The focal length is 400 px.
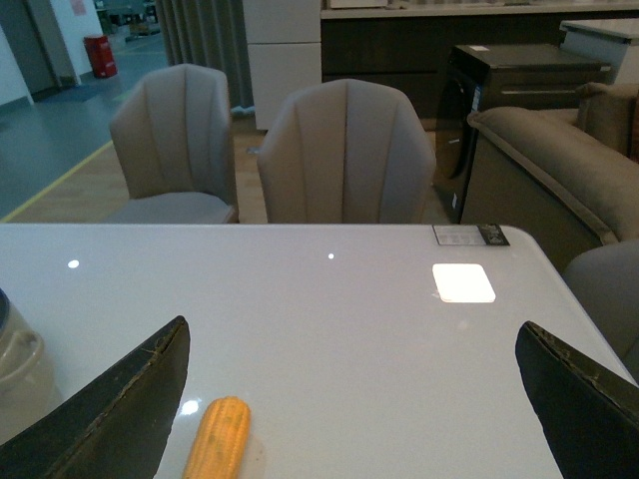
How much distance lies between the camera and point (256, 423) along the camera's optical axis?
1.456 ft

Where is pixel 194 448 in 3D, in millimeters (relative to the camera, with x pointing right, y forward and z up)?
(-119, 375, -195)

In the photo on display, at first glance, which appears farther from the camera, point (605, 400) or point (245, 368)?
point (245, 368)

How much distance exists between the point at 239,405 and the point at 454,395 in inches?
10.20

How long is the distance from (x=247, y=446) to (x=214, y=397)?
8.1 centimetres

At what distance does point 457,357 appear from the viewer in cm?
53.4

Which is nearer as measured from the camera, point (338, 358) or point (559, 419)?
point (559, 419)

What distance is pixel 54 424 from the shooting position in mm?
64

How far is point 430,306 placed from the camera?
62.4 centimetres

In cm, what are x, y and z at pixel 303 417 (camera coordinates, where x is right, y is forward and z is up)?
(-1.9, 45.3, -19.9)

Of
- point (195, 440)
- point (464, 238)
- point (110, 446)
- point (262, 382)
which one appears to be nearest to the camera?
point (110, 446)

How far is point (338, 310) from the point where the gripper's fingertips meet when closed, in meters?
0.53

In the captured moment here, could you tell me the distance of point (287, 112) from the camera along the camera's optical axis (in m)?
0.99

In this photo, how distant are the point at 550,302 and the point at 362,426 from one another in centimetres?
38.4

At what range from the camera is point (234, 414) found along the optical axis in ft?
1.32

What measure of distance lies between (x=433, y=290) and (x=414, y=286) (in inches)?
1.23

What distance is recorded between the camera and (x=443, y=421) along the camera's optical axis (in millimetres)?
454

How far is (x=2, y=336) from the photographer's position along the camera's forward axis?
383 millimetres

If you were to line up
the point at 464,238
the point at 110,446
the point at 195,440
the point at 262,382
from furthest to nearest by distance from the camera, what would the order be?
the point at 464,238
the point at 262,382
the point at 195,440
the point at 110,446

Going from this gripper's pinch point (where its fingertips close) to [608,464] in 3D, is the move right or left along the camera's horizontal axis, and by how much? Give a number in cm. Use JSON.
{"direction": "right", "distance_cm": 4.5}

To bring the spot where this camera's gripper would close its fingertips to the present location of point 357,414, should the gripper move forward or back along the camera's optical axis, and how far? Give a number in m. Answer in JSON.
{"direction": "forward", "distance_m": 0.360}

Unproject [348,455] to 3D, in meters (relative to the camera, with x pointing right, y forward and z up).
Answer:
(0.031, 0.417, -0.223)

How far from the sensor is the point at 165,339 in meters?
0.09

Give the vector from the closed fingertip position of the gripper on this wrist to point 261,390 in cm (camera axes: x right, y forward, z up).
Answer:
(-8.0, 38.5, -15.7)

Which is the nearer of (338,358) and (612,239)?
(338,358)

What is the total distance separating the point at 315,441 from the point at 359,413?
0.210 feet

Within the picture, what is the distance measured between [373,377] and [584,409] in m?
0.45
